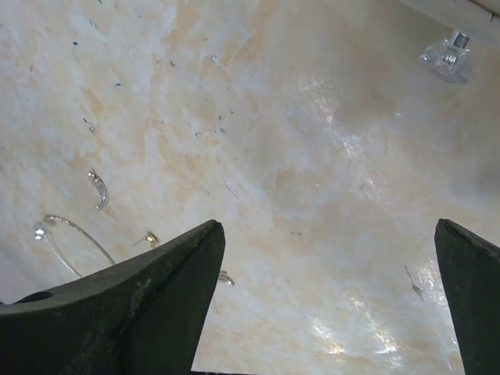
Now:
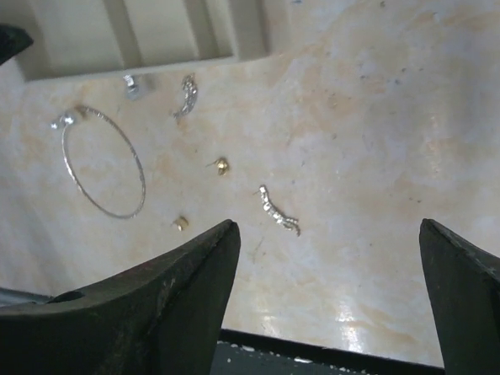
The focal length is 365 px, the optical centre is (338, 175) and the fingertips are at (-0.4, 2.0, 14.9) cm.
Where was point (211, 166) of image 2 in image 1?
[146, 242]
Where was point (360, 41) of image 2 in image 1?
[177, 103]
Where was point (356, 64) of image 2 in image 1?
[186, 124]
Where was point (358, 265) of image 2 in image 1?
[289, 301]
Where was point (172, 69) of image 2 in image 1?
[78, 168]
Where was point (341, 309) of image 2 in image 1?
[301, 343]
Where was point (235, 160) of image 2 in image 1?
[158, 232]
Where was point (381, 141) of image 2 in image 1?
[241, 187]
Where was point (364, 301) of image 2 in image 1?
[311, 332]
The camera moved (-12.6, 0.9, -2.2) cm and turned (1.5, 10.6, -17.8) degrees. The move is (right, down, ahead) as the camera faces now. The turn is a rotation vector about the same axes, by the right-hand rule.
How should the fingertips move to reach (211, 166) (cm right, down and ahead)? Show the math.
Match in image 1: (146, 242)
Lens distortion: small
Without the rotation = (146, 242) rotated by (-1.5, -10.6, 17.8) degrees = (34, 179)
Disparity in x = 34 - 211 = -177 px
Pixels from centre = 34 - 338 = -304 px
Depth = (focal length · move right - pixels from centre · move ahead) / disparity = (365 · (-12.6) - (-304) · (-2.2)) / (-177) = (-4599 - 668.8) / (-177) = -5267.8 / (-177) = 29.8 cm
Right of the camera = (x - centre x) · depth / focal length = (211 - 338) · 29.8 / 365 = -10.4 cm
Down from the camera = (y - centre y) · depth / focal length = (166 - 175) · 29.8 / 365 = -0.7 cm
Offset = (right, down, depth) - fingertips = (-10.4, -0.7, 29.8) - (-0.4, 2.0, 14.9) = (-10.0, -2.7, 14.9) cm
Is that point where the fingertips would close? no
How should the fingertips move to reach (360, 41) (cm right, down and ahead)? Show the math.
Match in image 1: (177, 103)
Lens distortion: small
Without the rotation = (177, 103) rotated by (-1.5, -10.6, 17.8) degrees = (123, 45)
Disparity in x = 123 - 360 = -237 px
Pixels from centre = 123 - 338 = -215 px
Depth = (focal length · move right - pixels from centre · move ahead) / disparity = (365 · (-12.6) - (-215) · (-2.2)) / (-237) = (-4599 - 473) / (-237) = -5072 / (-237) = 21.4 cm
Right of the camera = (x - centre x) · depth / focal length = (360 - 338) · 21.4 / 365 = 1.3 cm
Down from the camera = (y - centre y) · depth / focal length = (41 - 175) · 21.4 / 365 = -7.9 cm
Offset = (right, down, depth) - fingertips = (1.3, -7.9, 21.4) - (-0.4, 2.0, 14.9) = (1.7, -9.9, 6.5) cm
Is that point where the fingertips would close? no
